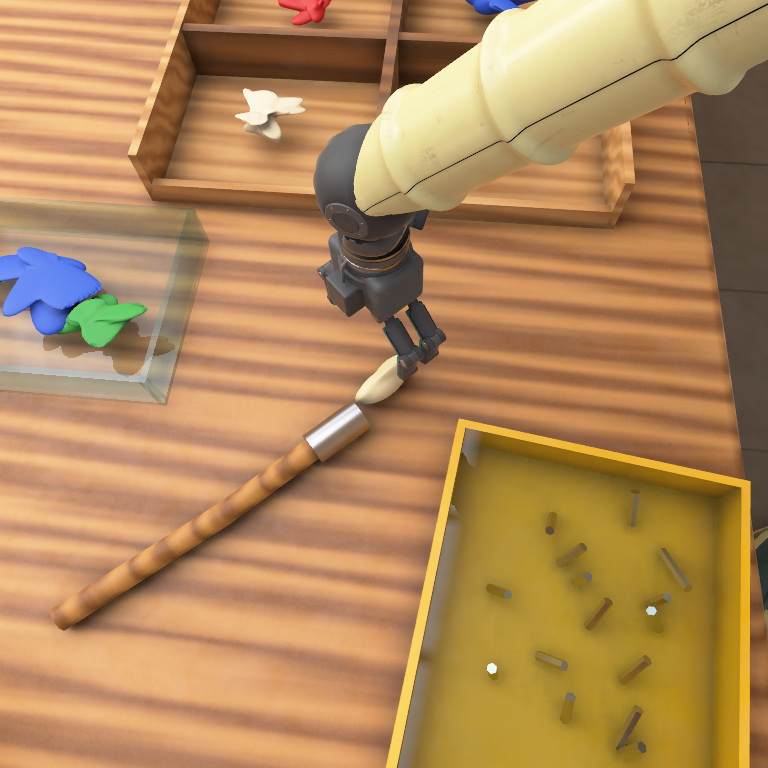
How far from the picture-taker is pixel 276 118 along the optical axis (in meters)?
0.943

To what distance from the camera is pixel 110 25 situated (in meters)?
1.055

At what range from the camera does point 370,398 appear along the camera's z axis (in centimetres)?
72.8

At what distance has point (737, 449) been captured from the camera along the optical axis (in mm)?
720

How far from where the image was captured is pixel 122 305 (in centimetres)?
75.9

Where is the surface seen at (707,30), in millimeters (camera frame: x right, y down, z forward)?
(129, -140, 243)

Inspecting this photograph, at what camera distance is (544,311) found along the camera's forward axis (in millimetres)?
800

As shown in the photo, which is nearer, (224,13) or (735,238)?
(224,13)

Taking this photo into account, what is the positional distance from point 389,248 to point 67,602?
0.500 m

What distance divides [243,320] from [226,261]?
0.100 metres

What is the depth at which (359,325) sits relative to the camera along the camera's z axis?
799mm

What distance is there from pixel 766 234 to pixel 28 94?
1.793m

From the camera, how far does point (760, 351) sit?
1.561 meters

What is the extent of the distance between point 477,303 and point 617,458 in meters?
0.272

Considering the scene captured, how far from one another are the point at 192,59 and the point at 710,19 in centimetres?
91.7

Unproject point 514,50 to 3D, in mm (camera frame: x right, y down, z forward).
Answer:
(65, -167, 306)

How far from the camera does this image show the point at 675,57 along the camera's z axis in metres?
0.251

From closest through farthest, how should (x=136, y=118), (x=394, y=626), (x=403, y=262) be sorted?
1. (x=403, y=262)
2. (x=394, y=626)
3. (x=136, y=118)

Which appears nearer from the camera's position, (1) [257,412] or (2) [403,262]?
(2) [403,262]

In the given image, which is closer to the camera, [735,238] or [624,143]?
[624,143]

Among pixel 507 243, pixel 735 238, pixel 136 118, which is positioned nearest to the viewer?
pixel 507 243

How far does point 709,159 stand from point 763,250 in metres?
0.339

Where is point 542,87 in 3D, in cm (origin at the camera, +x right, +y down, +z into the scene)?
(7.8, -14.6, 30.0)
